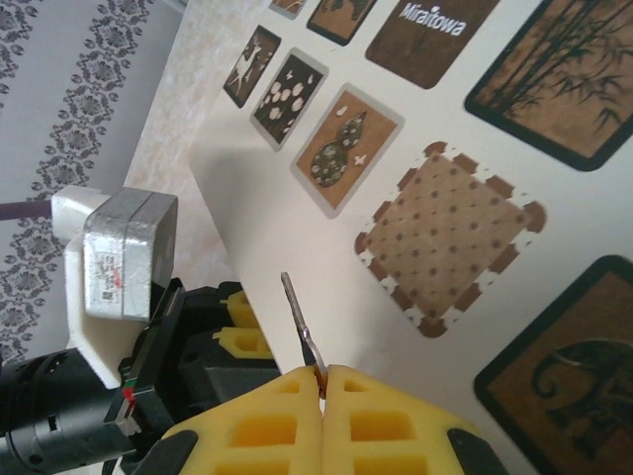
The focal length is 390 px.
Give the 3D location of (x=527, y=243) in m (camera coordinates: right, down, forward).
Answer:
(0.045, 0.000, 0.083)

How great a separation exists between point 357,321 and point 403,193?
0.039 meters

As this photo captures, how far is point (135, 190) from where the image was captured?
15.6cm

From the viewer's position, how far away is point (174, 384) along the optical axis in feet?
0.508

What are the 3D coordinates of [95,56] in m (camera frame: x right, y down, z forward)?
(-0.355, -0.296, 0.617)

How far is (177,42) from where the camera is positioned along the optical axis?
606mm

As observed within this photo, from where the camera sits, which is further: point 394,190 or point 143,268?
point 143,268

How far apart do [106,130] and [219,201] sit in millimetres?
568

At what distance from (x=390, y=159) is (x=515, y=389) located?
70 millimetres

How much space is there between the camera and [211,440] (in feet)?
0.201

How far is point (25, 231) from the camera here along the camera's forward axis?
0.597 m

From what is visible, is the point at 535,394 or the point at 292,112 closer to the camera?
the point at 535,394

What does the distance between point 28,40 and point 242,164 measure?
59.7 centimetres

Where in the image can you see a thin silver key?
(300, 319)

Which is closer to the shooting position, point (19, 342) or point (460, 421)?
point (460, 421)

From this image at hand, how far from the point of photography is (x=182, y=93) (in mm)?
525

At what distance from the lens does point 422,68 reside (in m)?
0.117

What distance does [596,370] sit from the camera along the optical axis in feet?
0.227
